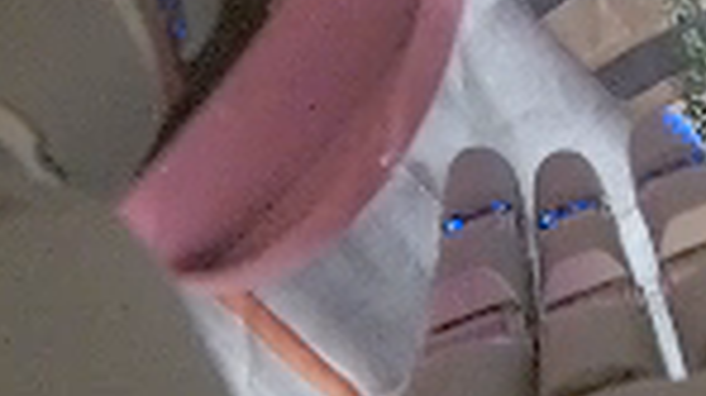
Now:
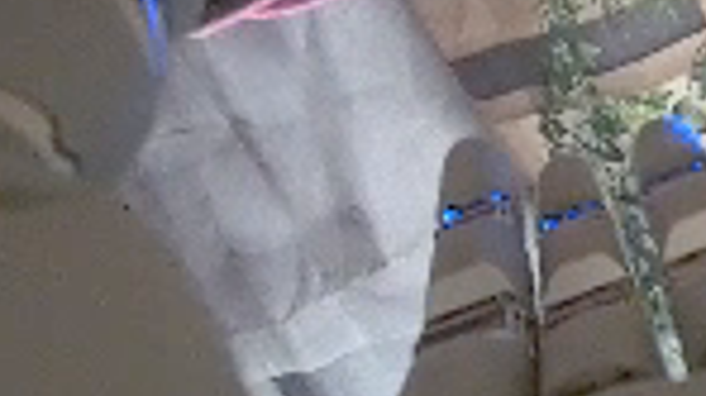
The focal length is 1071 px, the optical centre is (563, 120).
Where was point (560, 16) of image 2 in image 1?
[685, 8]
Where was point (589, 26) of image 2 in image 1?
out of view
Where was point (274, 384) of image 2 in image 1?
hidden
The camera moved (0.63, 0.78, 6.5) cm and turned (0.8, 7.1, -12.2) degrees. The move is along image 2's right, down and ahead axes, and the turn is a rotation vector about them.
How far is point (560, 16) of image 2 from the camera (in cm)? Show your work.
In image 1: (685, 8)
Lens distortion: small, but non-square pixels can throw off triangulation
Estimated depth ~ 60.5 cm
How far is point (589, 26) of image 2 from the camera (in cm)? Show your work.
In image 1: out of view, so can't triangulate
Estimated depth ~ 59.8 cm
